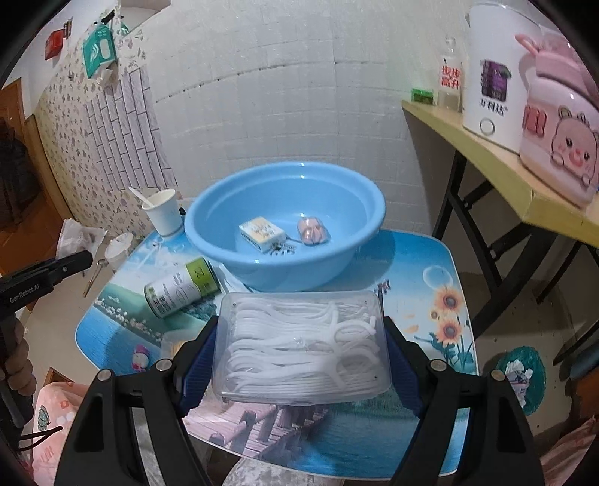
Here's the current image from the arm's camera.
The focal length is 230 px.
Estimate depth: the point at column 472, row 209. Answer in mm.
480 mm from the camera.
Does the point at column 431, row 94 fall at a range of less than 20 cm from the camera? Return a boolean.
False
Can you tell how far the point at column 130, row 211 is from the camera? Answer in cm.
It's about 107.8 cm away.
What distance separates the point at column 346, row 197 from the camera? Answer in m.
Around 0.336 m.
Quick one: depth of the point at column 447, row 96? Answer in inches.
Looks like 15.4 in.
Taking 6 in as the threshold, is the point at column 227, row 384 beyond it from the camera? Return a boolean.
False
